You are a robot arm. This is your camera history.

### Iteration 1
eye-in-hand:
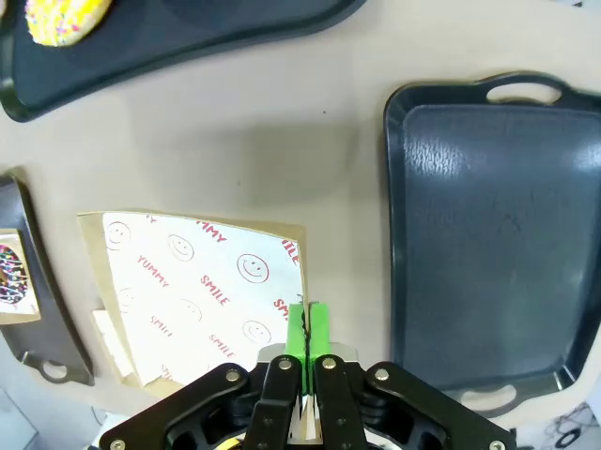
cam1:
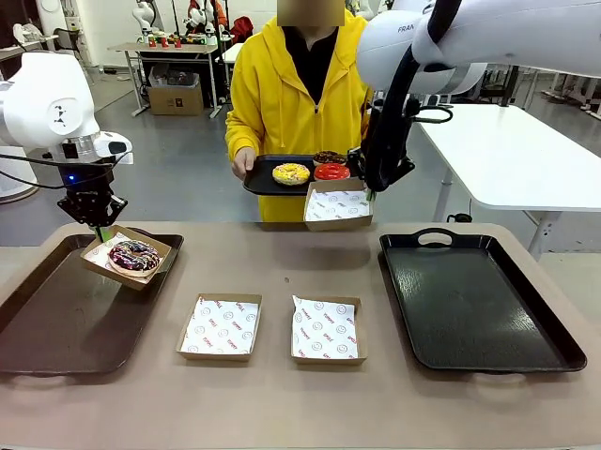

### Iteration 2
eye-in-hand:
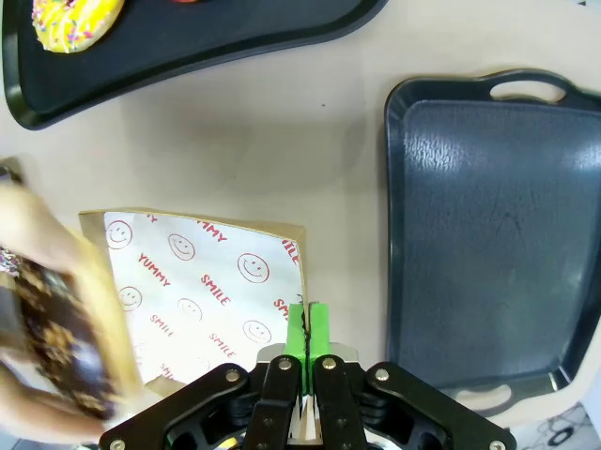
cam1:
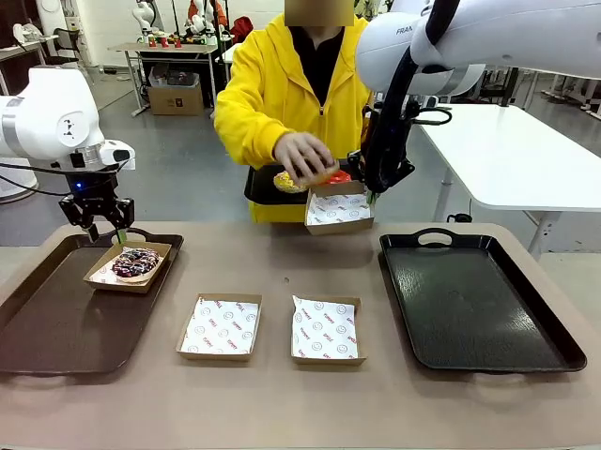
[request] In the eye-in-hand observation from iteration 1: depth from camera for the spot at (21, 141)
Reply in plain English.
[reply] Around 36 cm.
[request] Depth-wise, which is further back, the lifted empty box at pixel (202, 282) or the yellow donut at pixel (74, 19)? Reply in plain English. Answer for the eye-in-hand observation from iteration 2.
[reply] It's the yellow donut.
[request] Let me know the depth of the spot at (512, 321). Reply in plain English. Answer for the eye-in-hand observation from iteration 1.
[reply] 34 cm.
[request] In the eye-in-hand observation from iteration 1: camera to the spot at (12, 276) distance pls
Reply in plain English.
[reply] It's about 40 cm away.
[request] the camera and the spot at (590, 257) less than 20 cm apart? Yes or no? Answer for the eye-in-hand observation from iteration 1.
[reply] No
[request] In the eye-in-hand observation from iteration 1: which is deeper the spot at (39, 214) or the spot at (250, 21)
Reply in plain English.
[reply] Probably the spot at (39, 214).
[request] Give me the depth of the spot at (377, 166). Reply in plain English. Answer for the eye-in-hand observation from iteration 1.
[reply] Roughly 31 cm.
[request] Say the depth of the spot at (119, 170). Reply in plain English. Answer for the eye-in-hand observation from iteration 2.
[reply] 34 cm or so.
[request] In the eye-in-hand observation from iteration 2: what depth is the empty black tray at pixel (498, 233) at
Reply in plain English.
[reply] Looks like 31 cm.
